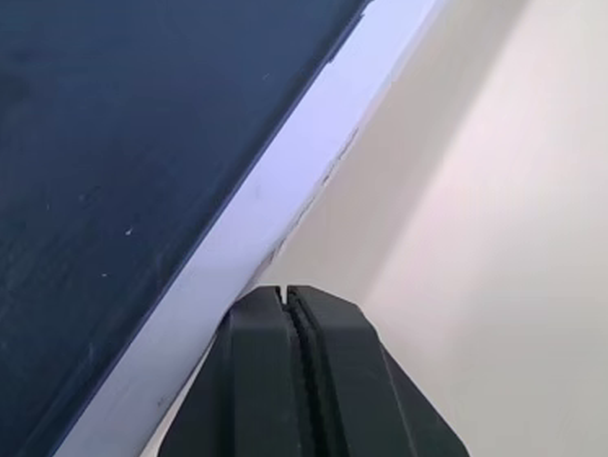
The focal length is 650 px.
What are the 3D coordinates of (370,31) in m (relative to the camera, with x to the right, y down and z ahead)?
(0.011, -0.033, 0.112)

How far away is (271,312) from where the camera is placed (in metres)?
0.08

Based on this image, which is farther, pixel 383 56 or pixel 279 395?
pixel 383 56

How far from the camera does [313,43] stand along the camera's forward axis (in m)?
0.11

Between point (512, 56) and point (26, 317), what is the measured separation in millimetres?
135

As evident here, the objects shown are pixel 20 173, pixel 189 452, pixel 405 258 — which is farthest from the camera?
pixel 405 258

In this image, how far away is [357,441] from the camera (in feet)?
0.21

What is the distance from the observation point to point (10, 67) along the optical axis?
99 millimetres

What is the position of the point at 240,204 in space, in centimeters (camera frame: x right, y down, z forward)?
(-1.0, -0.4, 9.8)

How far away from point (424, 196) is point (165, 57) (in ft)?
0.24

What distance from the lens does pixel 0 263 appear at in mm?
88

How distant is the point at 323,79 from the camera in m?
0.11

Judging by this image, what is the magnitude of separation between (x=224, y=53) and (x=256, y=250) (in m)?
0.04

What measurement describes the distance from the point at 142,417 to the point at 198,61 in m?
0.06

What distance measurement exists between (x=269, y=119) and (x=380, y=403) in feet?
0.17

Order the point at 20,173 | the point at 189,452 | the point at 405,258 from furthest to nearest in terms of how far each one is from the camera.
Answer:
the point at 405,258 > the point at 20,173 > the point at 189,452

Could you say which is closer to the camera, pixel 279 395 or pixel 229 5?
pixel 279 395

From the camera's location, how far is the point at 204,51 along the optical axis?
10.6cm

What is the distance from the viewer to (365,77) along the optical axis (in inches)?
4.29

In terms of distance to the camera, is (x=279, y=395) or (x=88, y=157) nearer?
(x=279, y=395)

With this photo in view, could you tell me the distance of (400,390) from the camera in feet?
0.24

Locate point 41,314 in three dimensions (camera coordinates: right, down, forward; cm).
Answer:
(-3.7, 1.2, 8.7)

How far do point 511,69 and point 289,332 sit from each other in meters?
0.12
